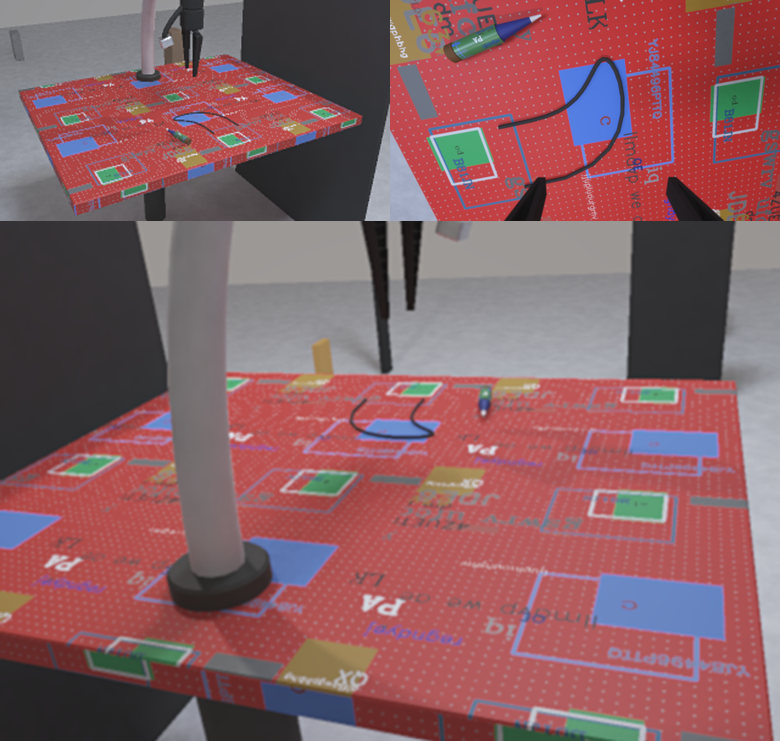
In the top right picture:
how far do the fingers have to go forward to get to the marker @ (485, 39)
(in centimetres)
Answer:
12.1 cm
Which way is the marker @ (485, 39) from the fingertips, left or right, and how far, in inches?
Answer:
Left: 4.1 in
